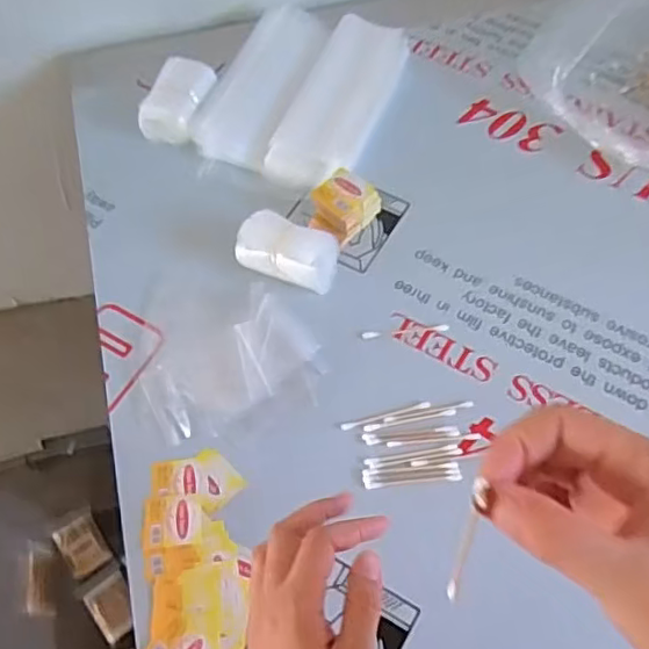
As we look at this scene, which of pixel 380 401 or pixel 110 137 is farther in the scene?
pixel 110 137

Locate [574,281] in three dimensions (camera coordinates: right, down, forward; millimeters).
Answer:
(217, -37, 610)

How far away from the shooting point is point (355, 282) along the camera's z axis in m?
0.608

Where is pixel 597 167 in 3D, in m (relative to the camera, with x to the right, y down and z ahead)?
(0.258, -0.148, 0.666)

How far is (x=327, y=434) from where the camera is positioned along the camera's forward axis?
0.541 metres

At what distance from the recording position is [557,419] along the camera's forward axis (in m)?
0.273

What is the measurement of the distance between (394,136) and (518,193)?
0.130 metres

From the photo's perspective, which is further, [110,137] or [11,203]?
[11,203]

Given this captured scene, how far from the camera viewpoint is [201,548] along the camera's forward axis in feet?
1.642

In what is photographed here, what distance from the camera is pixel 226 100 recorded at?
2.214ft

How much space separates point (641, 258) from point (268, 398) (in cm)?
35.0

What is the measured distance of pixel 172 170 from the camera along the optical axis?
0.665 metres

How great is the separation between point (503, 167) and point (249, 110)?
0.819 feet

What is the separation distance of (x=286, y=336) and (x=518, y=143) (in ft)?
1.014

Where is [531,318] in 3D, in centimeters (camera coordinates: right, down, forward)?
(17.4, -0.5, 59.1)

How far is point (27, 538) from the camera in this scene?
0.871m

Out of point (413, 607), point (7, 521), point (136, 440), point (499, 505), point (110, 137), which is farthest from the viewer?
point (7, 521)

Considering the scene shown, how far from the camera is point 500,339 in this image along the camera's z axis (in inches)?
22.88

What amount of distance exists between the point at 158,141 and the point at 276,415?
1.004 ft

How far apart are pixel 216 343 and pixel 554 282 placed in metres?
0.296

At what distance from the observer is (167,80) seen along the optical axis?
66.6 cm

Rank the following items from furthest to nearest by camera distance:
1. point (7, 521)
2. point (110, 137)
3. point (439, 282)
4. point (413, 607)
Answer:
point (7, 521), point (110, 137), point (439, 282), point (413, 607)

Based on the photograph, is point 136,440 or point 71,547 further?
point 71,547
